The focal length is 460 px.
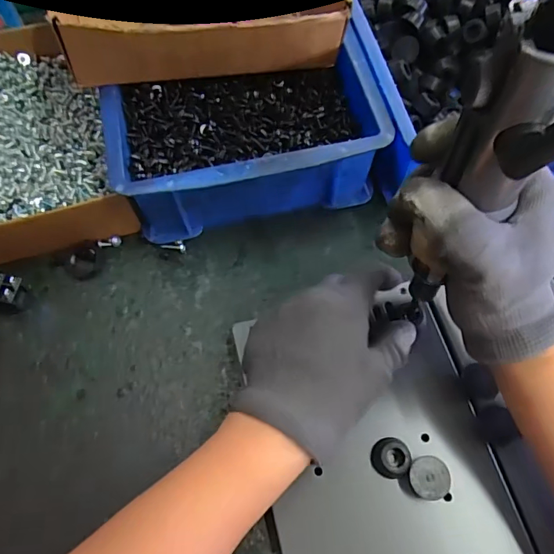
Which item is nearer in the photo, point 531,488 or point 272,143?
point 531,488

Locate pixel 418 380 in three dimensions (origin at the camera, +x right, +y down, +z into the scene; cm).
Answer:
(10.1, 7.4, 32.6)

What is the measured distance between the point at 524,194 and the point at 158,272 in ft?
0.891

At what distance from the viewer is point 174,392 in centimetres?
33.9

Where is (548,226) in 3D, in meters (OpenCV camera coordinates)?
(0.132, -0.024, 0.224)

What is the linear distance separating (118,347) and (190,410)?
76 millimetres

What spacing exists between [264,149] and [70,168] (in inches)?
7.04

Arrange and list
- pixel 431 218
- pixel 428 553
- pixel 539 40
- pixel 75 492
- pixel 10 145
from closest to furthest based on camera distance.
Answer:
pixel 539 40, pixel 431 218, pixel 428 553, pixel 75 492, pixel 10 145

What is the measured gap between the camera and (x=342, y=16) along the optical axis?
349 millimetres

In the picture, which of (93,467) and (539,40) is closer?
(539,40)

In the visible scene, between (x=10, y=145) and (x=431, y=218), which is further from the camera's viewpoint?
(x=10, y=145)

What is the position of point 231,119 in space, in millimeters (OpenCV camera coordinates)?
(-36, -127, 370)

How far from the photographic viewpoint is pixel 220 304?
37.2 centimetres

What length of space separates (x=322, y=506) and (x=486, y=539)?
10.2cm

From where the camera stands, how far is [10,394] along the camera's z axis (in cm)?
34.5

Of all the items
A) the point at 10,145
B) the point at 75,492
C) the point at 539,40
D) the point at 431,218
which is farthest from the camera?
the point at 10,145

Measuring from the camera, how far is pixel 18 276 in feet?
1.218

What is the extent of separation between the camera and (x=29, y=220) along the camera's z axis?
355 mm

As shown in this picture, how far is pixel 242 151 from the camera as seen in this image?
0.343 m

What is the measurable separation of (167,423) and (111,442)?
0.135ft

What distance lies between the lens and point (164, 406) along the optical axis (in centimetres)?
33.5

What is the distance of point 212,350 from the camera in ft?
1.173

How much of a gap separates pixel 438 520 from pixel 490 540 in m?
0.032
